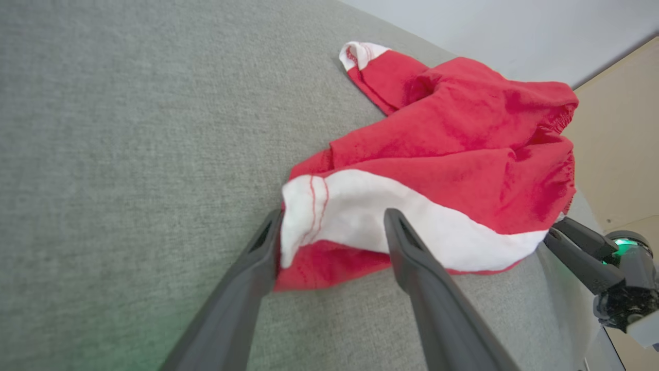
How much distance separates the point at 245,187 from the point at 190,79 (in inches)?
2.35

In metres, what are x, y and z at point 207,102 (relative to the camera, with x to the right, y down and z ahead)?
(-0.054, -0.035, 0.113)

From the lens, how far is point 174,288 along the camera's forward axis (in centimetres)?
7.7

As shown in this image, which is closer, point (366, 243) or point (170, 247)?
point (170, 247)

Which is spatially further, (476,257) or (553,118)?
(553,118)

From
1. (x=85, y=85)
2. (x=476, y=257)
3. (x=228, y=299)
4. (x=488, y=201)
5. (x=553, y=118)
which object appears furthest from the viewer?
(x=553, y=118)

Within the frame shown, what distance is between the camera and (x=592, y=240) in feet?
0.680

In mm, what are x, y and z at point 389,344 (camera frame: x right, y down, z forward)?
(26, 69, 104)

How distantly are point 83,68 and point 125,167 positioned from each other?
4.9cm

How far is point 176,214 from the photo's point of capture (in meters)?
0.086

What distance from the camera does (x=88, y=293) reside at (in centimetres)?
6.7

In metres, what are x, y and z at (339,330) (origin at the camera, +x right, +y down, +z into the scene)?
(0.004, 0.058, 0.096)

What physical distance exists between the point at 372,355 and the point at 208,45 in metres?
0.165

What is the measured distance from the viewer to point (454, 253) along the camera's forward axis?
13.1 centimetres

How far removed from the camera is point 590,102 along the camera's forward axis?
90.4 centimetres

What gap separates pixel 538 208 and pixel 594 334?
5.41 inches

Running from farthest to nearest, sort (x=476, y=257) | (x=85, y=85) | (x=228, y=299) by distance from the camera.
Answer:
(x=476, y=257) > (x=85, y=85) > (x=228, y=299)

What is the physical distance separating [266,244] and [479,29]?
0.792 meters

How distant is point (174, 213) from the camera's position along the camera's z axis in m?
0.086

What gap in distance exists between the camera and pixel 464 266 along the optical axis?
13.5cm

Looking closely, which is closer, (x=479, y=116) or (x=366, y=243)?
(x=366, y=243)

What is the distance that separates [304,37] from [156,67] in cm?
10.7

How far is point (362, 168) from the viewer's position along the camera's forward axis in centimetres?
11.7
